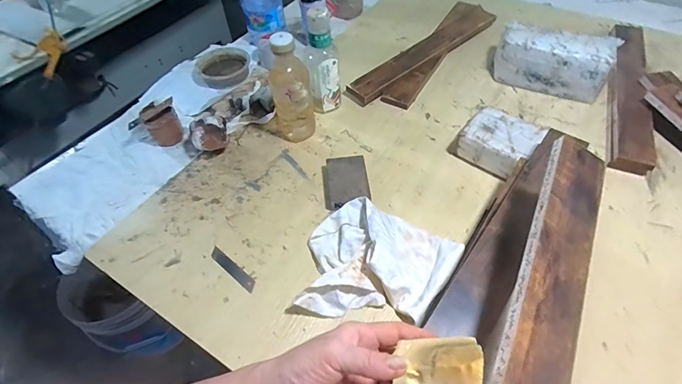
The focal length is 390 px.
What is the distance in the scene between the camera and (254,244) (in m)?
0.62

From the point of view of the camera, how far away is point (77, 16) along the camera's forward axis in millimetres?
1076

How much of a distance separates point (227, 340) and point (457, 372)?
13.91 inches

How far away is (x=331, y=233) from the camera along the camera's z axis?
2.041 feet

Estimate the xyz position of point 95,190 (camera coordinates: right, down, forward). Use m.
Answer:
(-0.462, -0.003, 0.727)

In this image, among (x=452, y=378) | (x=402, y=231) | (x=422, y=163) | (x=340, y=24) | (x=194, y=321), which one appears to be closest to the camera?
(x=452, y=378)

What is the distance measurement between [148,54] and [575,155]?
1653 millimetres

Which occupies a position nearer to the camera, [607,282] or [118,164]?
[607,282]

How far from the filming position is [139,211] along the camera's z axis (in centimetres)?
66.3

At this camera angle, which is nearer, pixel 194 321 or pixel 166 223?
pixel 194 321

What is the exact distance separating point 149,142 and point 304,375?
663mm

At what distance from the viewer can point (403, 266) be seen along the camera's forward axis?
1.822 feet

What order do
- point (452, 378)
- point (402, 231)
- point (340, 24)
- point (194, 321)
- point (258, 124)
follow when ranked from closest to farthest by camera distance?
point (452, 378)
point (194, 321)
point (402, 231)
point (258, 124)
point (340, 24)

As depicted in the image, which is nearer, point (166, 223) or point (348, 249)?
point (348, 249)

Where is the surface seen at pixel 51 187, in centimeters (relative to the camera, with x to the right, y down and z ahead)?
(-55.4, -0.9, 73.8)

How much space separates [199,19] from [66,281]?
1.15m

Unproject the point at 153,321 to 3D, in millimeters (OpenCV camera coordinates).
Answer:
(-583, 402, 1197)

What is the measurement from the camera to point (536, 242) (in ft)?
1.22

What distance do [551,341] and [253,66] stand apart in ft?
2.66

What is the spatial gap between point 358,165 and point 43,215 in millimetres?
571

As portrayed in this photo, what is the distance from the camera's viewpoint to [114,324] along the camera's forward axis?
3.684 feet

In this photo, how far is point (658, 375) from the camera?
48.3 centimetres

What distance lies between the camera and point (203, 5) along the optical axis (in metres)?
1.57
